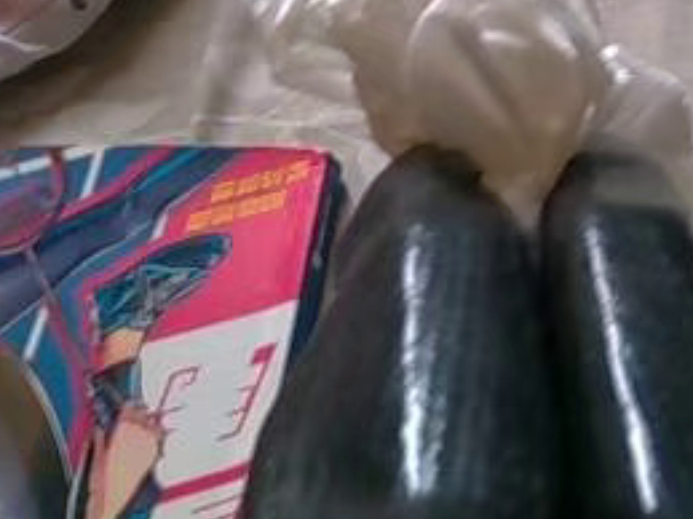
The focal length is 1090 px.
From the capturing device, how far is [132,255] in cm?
31.3

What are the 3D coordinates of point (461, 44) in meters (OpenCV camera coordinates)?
(0.009, -0.017, 0.081)

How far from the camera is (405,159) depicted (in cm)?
8.2

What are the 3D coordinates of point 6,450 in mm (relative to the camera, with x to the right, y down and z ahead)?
(-83, 47, 286)

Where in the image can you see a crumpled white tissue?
(450,20)

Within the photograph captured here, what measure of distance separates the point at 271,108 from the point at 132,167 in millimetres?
47

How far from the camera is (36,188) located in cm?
33.2

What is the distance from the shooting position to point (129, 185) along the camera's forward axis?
0.33m

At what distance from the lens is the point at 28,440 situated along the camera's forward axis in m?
0.29

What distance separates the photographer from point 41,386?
0.29m

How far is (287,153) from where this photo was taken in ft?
1.05

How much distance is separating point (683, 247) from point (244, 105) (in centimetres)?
28.9

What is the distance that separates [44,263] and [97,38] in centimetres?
9.8

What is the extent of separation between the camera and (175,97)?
1.165ft
